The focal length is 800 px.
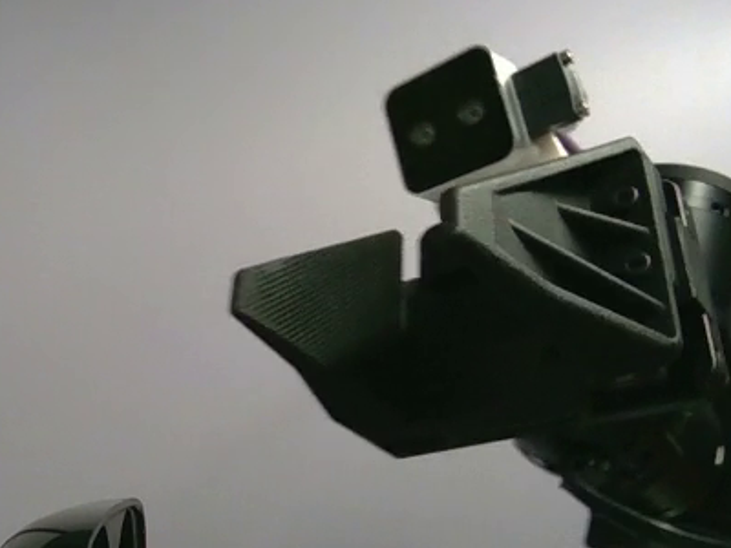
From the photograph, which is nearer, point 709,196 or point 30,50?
point 709,196

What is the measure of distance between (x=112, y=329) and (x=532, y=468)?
43.1cm

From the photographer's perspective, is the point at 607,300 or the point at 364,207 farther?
the point at 364,207

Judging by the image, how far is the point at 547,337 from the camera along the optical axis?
198 millimetres

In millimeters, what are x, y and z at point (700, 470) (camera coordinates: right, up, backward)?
(113, -68, -293)

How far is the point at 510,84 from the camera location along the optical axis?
27.3cm

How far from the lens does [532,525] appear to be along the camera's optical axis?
716mm

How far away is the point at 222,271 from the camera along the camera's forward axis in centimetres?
79.4

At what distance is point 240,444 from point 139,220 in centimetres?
25.7

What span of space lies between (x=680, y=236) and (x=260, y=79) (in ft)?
2.124

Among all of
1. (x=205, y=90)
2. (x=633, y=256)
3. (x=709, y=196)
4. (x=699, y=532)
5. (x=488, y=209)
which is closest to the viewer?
(x=488, y=209)

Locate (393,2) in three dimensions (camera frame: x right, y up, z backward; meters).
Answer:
(0.023, 0.263, -0.806)

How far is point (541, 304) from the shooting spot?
186 mm

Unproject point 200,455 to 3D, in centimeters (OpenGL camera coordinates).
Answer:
(-16.5, -18.1, -77.1)

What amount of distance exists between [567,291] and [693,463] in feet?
0.412

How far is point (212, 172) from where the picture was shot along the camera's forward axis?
810 millimetres

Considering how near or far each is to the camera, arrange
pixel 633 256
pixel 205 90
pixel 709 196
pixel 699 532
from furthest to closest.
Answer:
pixel 205 90 > pixel 699 532 > pixel 709 196 > pixel 633 256

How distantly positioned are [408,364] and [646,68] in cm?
62.7

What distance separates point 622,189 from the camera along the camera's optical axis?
0.714 ft

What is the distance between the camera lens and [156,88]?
834mm

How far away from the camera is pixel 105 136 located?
836 millimetres

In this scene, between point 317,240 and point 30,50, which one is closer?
point 317,240
